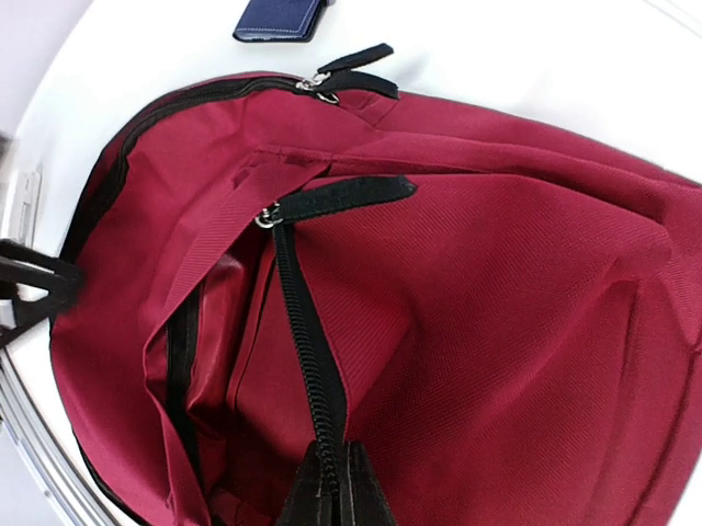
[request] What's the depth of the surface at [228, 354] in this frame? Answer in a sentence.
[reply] I'd say 19.3 cm.
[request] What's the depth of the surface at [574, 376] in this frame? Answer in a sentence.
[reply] I'd say 15.0 cm.
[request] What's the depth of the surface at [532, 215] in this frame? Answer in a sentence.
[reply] I'd say 15.4 cm.
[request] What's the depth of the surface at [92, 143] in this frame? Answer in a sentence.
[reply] I'd say 34.7 cm.
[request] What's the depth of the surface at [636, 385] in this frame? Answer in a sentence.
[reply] I'd say 14.2 cm.
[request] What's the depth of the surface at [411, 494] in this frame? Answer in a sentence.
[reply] I'd say 15.6 cm.
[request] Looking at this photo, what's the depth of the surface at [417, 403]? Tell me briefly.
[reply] Roughly 16.3 cm from the viewpoint.
